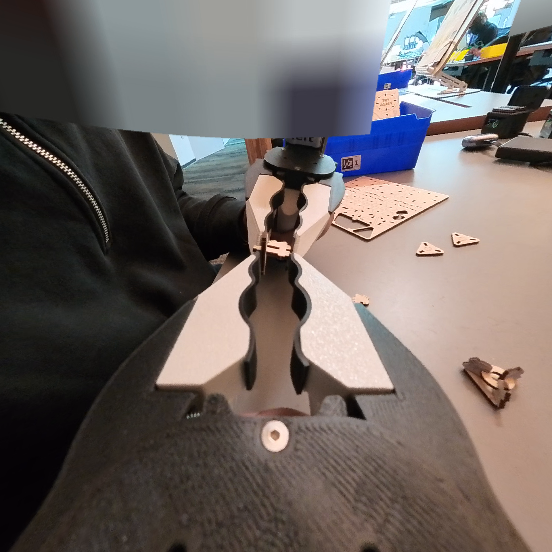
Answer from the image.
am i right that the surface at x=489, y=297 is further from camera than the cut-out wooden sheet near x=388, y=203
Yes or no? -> no
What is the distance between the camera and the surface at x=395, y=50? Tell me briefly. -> The camera sees the surface at x=395, y=50 at a depth of 430.8 cm.
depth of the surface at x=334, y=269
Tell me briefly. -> The distance from the camera to the surface at x=334, y=269 is 28.9 cm.
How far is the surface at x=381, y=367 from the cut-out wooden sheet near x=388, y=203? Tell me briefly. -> From the surface at x=381, y=367 to the cut-out wooden sheet near x=388, y=203 it is 38.8 cm.
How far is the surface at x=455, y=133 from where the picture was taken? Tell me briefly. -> The depth of the surface at x=455, y=133 is 64.5 cm.
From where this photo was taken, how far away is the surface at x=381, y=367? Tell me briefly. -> Along the camera's viewing axis, the surface at x=381, y=367 is 6.9 cm out.
